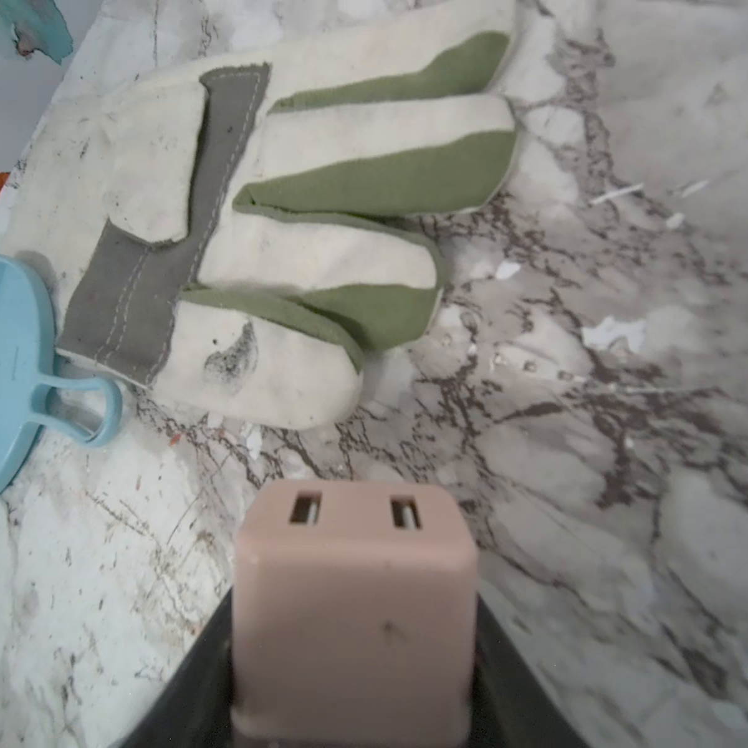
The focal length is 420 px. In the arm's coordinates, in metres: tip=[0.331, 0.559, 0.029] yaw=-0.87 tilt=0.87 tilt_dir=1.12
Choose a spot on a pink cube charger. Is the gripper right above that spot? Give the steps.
Pink cube charger: pixel (353, 558)
Going straight down, the gripper lands at: (342, 610)
Error right in the picture ~ 0.017 m
Error up in the picture ~ 0.013 m
Picture right, in the arm's axes = (cos(yaw), sin(yaw)) = (cos(-0.87), sin(-0.87)) = (0.645, -0.764)
Picture up, in the arm's axes = (-sin(yaw), cos(yaw)) = (0.764, 0.645)
Move = error right * picture right + error up * picture up = 0.017 * (0.645, -0.764) + 0.013 * (0.764, 0.645) = (0.021, -0.005) m
New position = tip + move = (0.331, 0.559) + (0.021, -0.005) = (0.352, 0.554) m
Length of the move = sqrt(0.021**2 + (-0.005)**2) = 0.022 m
Lined up (within 0.02 m)? 0.022 >= 0.02, so no
